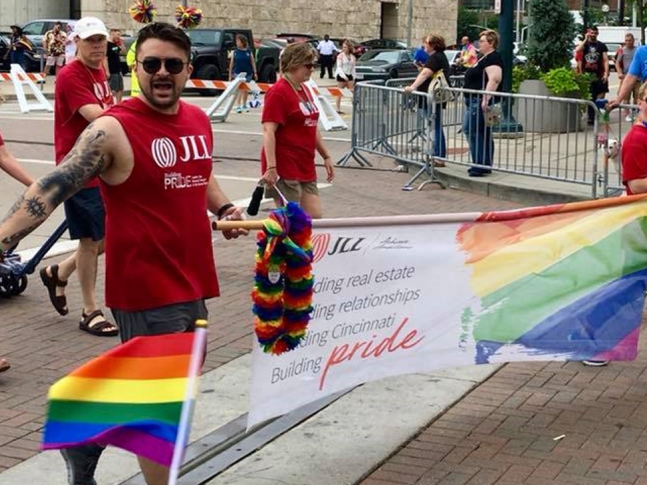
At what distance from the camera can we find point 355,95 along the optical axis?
17.1m

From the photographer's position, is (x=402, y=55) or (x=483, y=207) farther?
(x=402, y=55)

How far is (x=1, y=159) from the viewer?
697 cm

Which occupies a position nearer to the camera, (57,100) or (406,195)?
(57,100)

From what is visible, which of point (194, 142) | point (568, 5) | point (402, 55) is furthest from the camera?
point (402, 55)

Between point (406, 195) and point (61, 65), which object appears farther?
point (61, 65)

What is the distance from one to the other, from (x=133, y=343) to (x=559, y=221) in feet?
10.7

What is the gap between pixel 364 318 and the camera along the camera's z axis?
5684 mm

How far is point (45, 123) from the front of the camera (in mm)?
22653

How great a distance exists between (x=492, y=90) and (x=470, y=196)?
232 centimetres

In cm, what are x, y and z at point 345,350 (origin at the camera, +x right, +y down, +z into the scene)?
(10, 48, 563)

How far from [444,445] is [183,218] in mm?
1968

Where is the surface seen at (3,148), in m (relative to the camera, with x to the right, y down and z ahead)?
(-1.79, -0.53, 7.06)

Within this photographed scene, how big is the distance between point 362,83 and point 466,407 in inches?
447

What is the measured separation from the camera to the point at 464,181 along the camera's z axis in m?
14.6

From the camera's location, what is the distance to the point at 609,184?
13.1 meters

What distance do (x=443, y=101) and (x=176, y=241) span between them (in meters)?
10.7

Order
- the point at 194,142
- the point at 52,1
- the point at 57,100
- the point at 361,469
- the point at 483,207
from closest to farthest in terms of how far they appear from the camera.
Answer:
the point at 194,142 → the point at 361,469 → the point at 57,100 → the point at 483,207 → the point at 52,1

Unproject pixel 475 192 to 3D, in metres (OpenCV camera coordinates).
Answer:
(1.73, -0.57, 14.40)

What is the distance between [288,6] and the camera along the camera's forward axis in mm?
60494

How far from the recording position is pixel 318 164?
674 inches

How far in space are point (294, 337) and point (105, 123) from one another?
131 centimetres

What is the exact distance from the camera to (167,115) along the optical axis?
4455 millimetres
